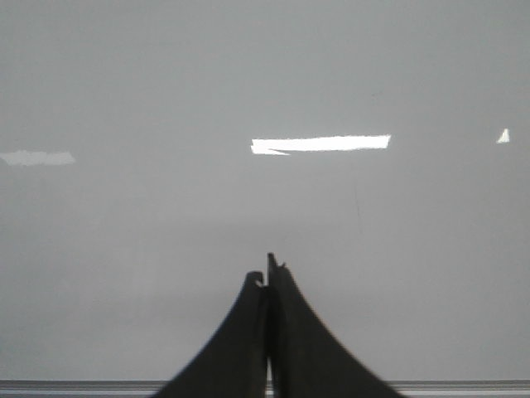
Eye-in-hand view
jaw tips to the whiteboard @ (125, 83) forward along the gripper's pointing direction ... 27.2 cm
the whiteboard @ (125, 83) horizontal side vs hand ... left
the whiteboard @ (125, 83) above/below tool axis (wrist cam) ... up 3.2 cm
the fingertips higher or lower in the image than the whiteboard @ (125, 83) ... lower
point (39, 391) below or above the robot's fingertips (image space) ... below
